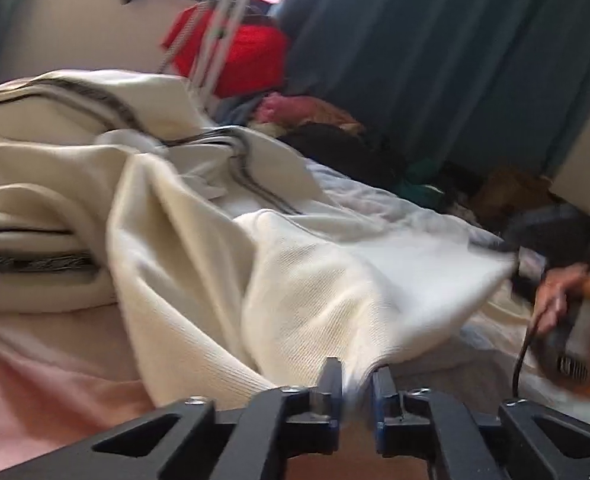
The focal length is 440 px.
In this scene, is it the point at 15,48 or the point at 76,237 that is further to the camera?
the point at 15,48

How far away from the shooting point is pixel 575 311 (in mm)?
299

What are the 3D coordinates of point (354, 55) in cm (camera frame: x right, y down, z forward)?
(21.3, -72.0, 161.4)

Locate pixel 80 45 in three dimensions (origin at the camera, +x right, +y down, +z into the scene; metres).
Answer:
(-0.877, -0.773, 1.502)

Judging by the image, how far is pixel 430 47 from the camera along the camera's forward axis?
64.73 inches

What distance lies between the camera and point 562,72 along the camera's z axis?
1730 millimetres

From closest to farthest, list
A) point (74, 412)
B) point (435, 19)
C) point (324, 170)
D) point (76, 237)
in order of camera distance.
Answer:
point (74, 412) → point (76, 237) → point (324, 170) → point (435, 19)

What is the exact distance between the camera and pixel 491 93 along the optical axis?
5.796 ft

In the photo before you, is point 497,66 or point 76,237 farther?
point 497,66

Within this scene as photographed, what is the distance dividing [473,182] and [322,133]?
0.996 metres

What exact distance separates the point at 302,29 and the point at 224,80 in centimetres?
41.7

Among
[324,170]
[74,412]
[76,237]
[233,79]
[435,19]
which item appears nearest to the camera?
[74,412]

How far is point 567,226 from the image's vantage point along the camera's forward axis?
356mm

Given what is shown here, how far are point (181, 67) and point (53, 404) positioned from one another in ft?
4.283

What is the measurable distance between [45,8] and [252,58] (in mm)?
960

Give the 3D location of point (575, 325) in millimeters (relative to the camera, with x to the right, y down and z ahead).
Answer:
(217, 65, 292)

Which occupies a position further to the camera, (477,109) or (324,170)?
(477,109)

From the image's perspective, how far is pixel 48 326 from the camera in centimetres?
24.0

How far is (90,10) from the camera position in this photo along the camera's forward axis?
1.452 metres

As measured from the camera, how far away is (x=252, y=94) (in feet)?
4.999

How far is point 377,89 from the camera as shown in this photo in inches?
67.49

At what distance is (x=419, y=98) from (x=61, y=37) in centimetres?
151.1

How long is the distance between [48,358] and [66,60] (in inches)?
67.42
